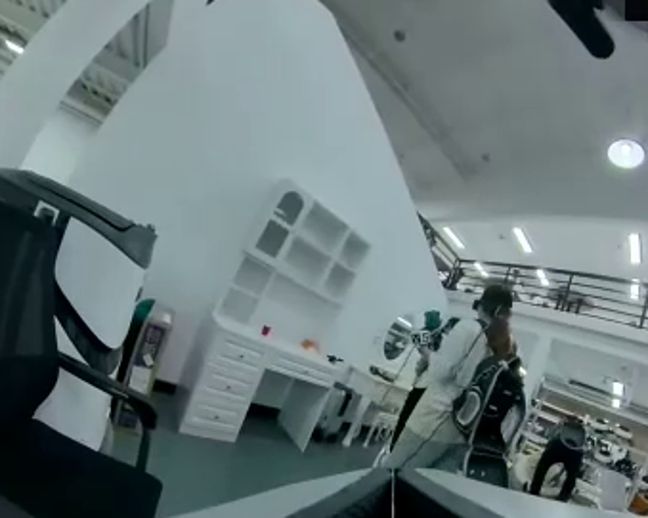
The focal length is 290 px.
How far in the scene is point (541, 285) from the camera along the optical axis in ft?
14.521

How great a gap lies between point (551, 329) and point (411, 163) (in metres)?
5.265

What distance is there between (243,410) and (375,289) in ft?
5.602

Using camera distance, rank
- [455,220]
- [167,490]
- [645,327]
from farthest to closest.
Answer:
1. [455,220]
2. [645,327]
3. [167,490]

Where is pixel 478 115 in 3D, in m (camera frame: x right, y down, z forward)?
(2.834, -2.951, 5.022)

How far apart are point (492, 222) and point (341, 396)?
6158mm

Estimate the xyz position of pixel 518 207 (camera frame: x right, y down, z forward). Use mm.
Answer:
(4263, -1362, 5623)

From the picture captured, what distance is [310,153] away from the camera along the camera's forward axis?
8.129ft

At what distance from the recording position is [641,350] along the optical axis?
2.286 m

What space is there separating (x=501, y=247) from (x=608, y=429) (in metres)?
5.673

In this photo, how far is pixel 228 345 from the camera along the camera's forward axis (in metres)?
1.707

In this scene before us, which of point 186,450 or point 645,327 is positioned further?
point 645,327

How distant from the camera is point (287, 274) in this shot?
226.1 centimetres

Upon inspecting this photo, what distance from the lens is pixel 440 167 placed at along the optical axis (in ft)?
22.099

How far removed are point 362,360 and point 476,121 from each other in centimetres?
519.4

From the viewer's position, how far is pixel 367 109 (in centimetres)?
273.3

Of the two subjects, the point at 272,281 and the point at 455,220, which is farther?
the point at 455,220

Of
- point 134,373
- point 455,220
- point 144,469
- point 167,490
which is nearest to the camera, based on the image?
point 144,469

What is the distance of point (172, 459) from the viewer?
4.166 ft

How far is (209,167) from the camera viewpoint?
6.975 feet

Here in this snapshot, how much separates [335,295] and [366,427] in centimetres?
154.3

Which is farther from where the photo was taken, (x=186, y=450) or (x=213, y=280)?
(x=213, y=280)

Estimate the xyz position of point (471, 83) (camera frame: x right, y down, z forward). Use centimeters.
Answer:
(242.7, -330.3, 455.0)
